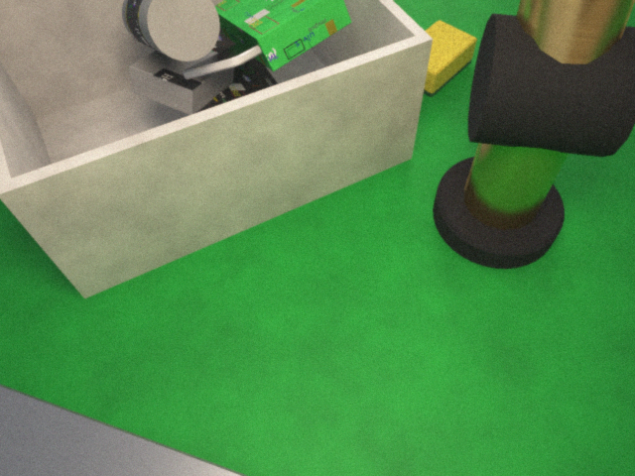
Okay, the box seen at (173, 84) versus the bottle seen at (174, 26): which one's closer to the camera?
bottle

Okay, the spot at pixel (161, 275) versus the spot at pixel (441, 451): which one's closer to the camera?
spot at pixel (441, 451)

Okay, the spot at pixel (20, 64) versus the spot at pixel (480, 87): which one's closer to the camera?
spot at pixel (480, 87)

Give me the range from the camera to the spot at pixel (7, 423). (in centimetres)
47.4

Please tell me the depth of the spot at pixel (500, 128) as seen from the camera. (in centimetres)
41.9

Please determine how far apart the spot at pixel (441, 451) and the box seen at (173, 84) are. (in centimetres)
42.2

